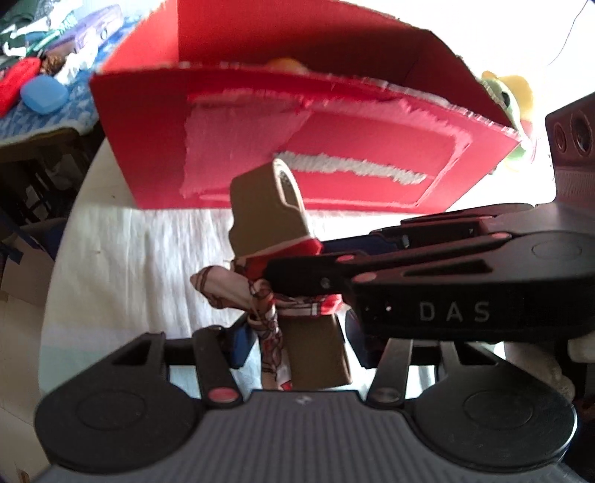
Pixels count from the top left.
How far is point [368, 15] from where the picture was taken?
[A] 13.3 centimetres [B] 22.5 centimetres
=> B
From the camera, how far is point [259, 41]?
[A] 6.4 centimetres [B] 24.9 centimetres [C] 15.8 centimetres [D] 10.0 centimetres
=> B
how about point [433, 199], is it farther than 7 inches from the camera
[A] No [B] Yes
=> B
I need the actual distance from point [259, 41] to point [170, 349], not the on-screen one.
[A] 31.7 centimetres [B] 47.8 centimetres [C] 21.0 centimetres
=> A
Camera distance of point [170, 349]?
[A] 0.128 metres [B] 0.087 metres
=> B
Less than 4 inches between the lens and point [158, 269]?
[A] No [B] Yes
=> A
